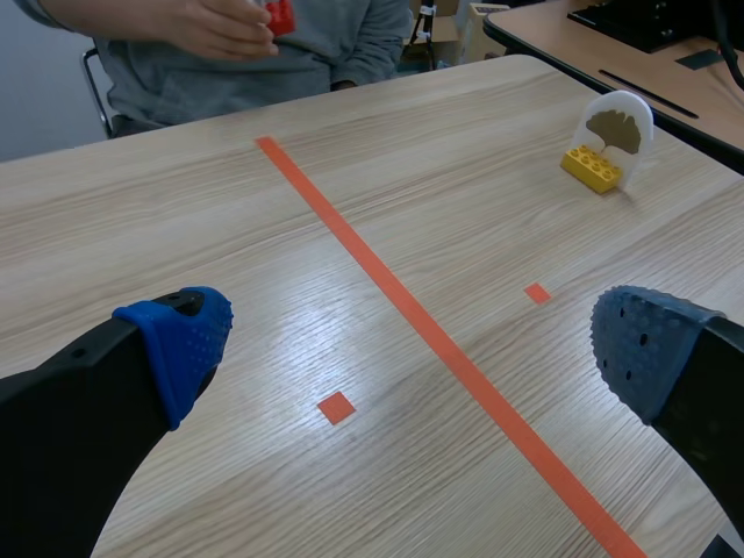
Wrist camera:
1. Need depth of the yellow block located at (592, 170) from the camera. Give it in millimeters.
Looks like 516 mm.
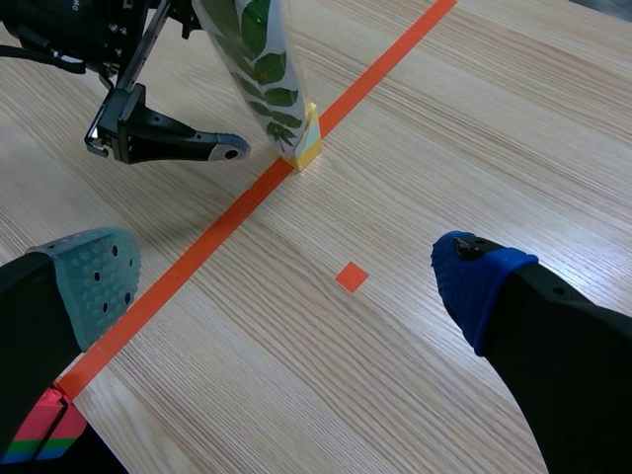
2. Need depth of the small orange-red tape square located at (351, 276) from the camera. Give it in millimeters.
Looks like 318 mm.
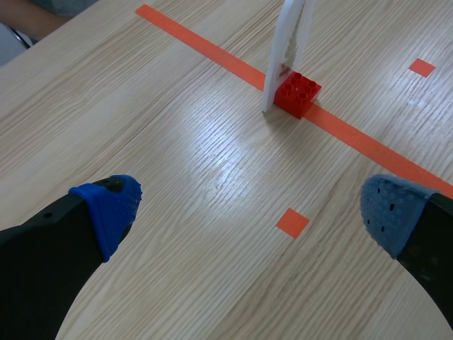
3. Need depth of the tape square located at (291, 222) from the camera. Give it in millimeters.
Looks like 227 mm.
